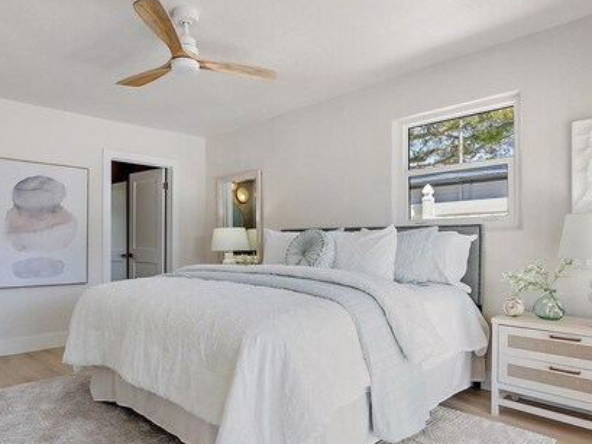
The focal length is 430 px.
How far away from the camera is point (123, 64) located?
129 inches

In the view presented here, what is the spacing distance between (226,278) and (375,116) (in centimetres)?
209

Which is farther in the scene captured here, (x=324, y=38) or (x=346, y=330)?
(x=324, y=38)

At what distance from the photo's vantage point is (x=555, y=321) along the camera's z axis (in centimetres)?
258

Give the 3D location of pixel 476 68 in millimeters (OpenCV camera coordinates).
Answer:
(1295, -1098, 3348)

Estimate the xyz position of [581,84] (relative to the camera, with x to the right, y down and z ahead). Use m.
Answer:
(1.74, -0.83, 2.89)

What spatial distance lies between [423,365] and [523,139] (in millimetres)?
1723

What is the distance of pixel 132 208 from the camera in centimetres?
576

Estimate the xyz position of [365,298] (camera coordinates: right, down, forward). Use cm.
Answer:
(34, 39, 218)

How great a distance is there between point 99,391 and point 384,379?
1.78m

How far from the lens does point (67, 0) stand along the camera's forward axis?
2.42m

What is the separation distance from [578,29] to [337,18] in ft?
4.90

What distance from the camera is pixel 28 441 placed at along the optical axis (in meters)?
2.06

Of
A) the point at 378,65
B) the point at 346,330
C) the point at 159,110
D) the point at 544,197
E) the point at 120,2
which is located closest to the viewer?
the point at 346,330

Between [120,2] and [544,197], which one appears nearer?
[120,2]

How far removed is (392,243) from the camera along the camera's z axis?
124 inches

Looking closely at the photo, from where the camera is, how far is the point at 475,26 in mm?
2950

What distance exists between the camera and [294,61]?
3.38 metres

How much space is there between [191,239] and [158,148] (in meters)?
1.19

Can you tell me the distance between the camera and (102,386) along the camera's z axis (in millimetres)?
2548

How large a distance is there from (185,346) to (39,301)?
10.0ft

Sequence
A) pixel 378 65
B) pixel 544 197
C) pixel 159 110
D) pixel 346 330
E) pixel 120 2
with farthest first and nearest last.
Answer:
pixel 159 110
pixel 378 65
pixel 544 197
pixel 120 2
pixel 346 330
